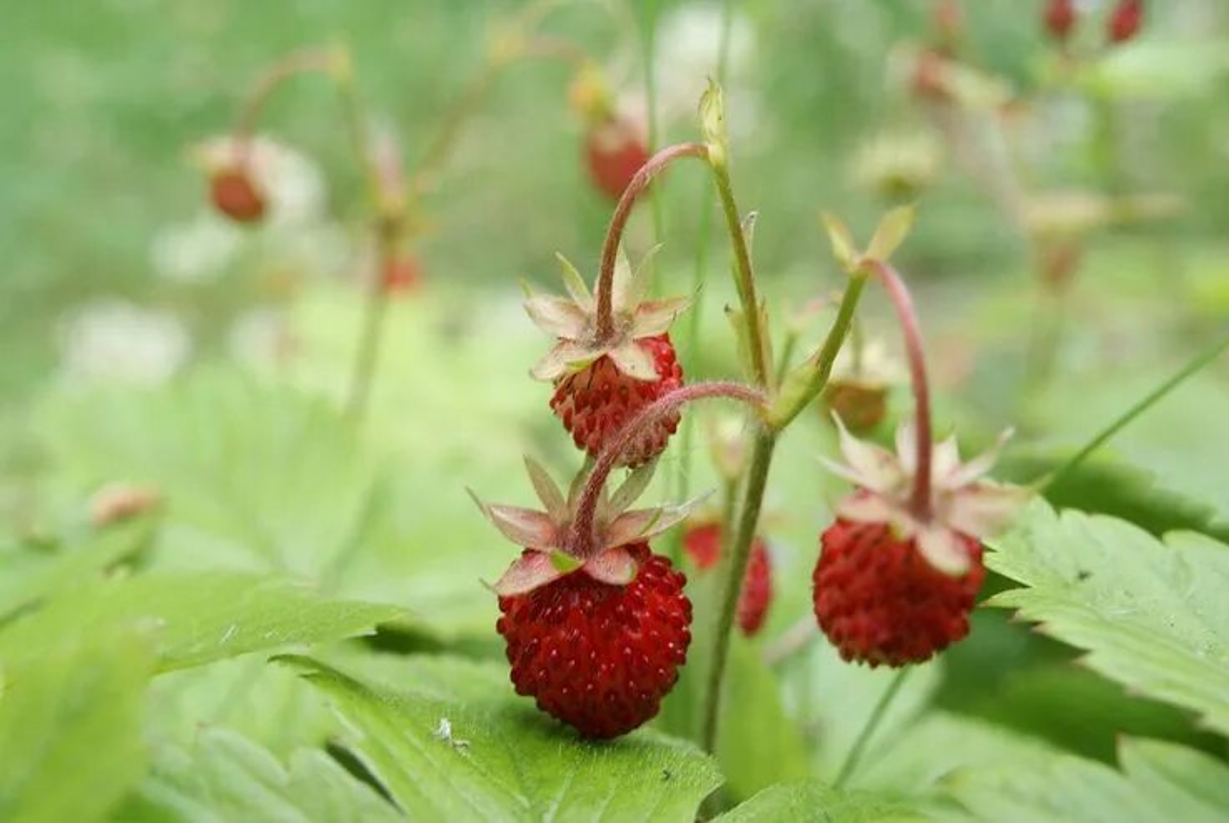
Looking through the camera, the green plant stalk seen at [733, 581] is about 145 mm away.
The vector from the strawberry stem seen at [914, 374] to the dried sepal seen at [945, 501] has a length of 10 mm.
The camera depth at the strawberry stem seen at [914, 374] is 131 mm.
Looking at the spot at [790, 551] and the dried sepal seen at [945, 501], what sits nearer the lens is the dried sepal seen at [945, 501].
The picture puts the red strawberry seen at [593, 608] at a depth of 138 mm.
